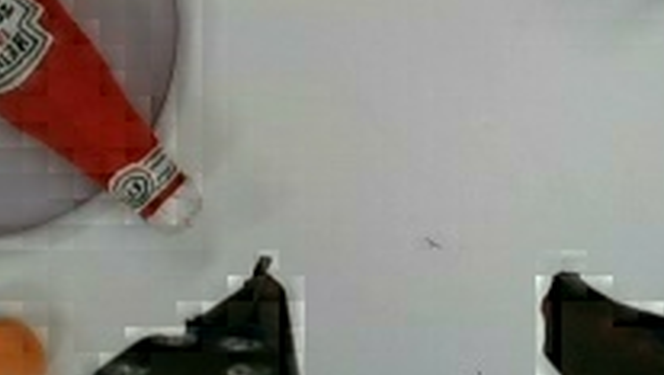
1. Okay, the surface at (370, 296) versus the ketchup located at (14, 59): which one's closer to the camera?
ketchup located at (14, 59)
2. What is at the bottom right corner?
A dark gripper finger
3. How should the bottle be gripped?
Gently, around its body
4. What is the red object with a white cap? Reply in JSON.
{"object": "ketchup bottle"}
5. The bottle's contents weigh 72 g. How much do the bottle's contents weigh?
72 g
